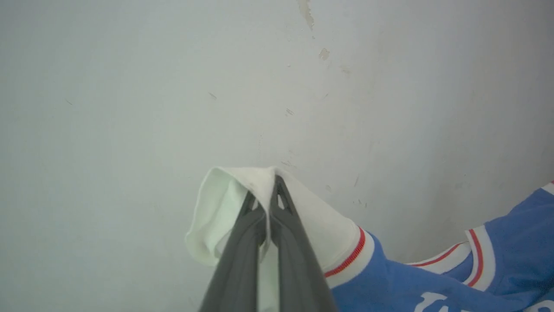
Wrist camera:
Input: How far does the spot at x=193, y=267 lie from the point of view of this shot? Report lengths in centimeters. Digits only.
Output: 44.2
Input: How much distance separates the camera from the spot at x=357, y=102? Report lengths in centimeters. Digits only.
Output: 36.0
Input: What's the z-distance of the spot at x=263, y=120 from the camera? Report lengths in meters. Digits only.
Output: 0.346
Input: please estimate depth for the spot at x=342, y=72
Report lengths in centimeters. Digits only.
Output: 33.9
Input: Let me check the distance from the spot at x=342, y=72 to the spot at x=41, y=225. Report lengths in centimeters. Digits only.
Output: 57.7
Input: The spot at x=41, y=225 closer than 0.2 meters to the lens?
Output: nope
